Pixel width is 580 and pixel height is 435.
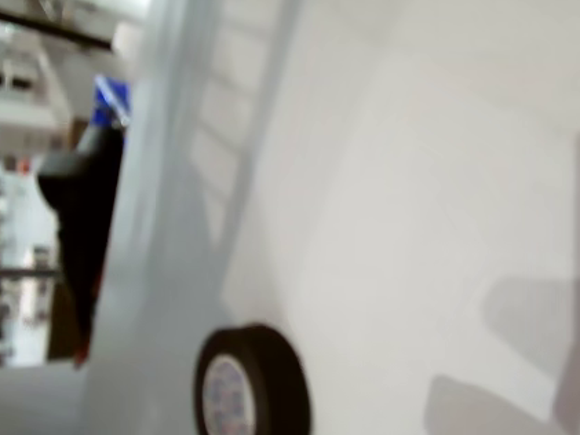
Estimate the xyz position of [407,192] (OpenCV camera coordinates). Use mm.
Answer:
(54, -11, 150)

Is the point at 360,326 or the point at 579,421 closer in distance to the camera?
the point at 579,421

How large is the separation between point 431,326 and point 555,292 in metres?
0.050

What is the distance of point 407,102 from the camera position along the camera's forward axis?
5.93 inches

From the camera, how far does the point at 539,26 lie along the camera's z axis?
0.361 feet

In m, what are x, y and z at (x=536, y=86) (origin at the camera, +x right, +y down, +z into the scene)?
(0.085, -0.045, 0.110)

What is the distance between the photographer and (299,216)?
0.211 meters

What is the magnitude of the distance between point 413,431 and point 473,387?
39 millimetres

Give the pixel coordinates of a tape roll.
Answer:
[254,406]

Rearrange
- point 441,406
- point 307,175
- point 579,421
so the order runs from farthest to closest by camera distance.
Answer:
point 307,175
point 441,406
point 579,421

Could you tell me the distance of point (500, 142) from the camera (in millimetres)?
119

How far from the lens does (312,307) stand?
201 millimetres

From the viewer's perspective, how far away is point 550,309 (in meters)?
0.105

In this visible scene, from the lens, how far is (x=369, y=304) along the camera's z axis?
166 mm

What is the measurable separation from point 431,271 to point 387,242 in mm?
26

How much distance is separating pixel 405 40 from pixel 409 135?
4.3 cm

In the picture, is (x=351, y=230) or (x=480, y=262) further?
(x=351, y=230)

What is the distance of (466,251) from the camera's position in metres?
0.128
